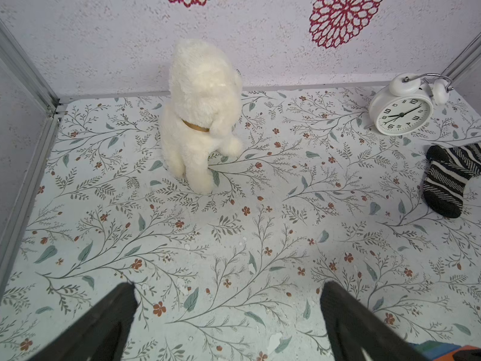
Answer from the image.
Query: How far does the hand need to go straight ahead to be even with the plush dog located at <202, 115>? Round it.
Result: About 23 centimetres
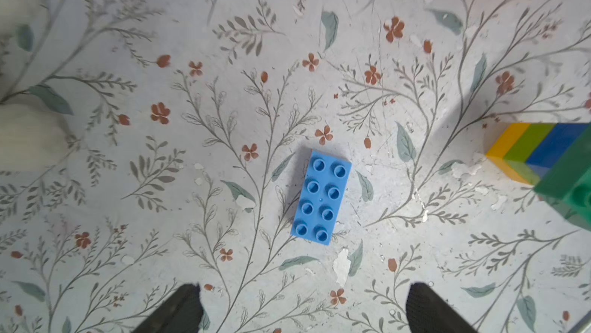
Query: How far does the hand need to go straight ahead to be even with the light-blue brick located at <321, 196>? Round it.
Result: About 10 centimetres
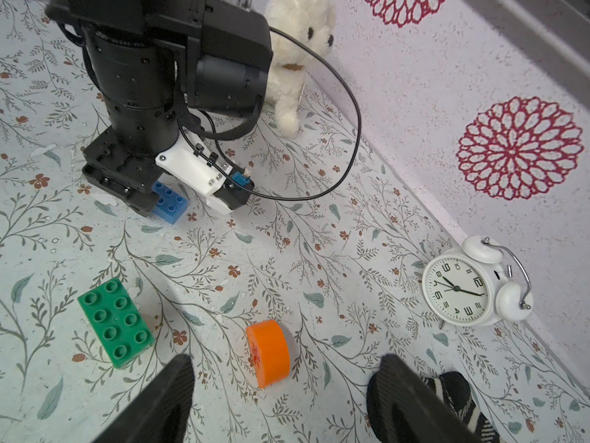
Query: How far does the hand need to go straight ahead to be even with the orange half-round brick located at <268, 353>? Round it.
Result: About 13 centimetres
